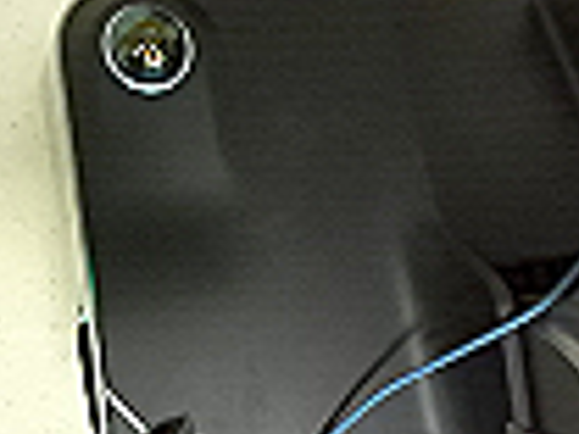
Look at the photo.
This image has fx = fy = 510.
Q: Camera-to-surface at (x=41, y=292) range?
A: 0.536 m
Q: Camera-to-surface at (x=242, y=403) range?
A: 0.293 m
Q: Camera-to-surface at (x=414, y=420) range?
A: 0.313 m
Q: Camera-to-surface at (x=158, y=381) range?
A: 0.286 m
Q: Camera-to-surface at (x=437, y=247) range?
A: 0.330 m
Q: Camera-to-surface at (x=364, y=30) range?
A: 0.345 m
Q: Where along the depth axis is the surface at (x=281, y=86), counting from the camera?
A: 0.330 m
